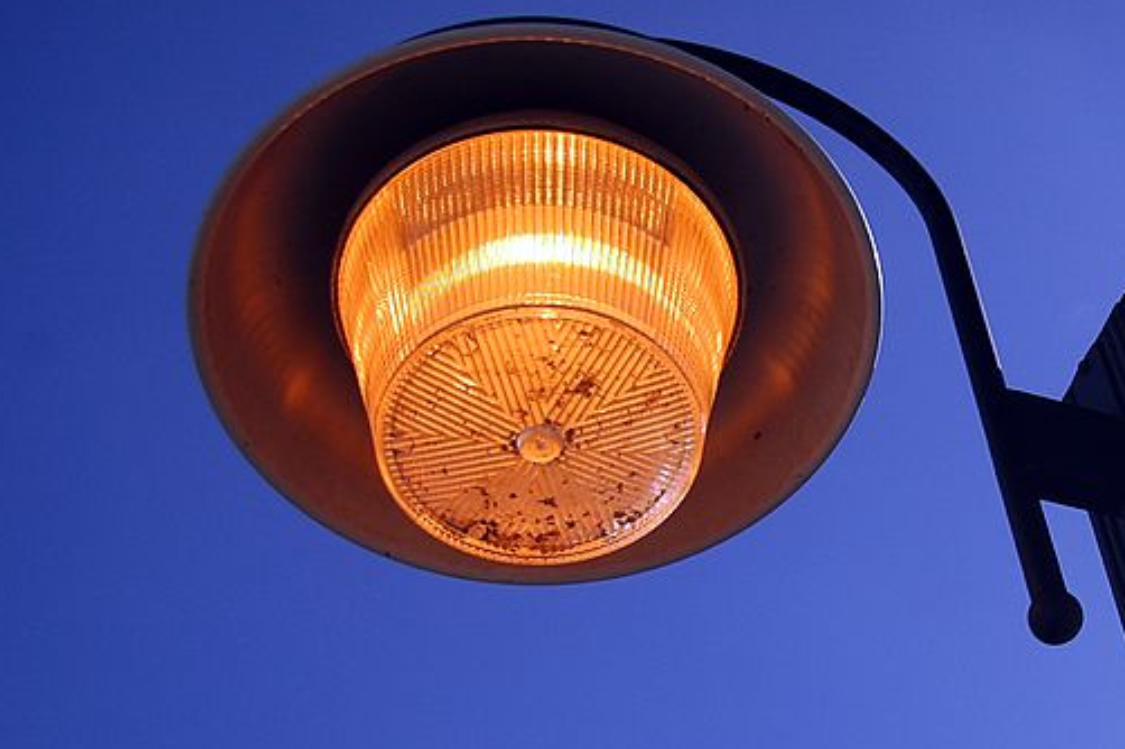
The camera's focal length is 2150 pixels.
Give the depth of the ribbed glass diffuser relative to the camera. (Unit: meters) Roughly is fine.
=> 1.5
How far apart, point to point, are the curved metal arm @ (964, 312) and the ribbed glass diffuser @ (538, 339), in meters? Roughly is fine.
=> 0.3
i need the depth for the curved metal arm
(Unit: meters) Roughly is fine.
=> 1.6
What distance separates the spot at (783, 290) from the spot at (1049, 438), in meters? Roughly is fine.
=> 0.3
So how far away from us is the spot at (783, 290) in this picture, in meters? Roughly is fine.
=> 1.7
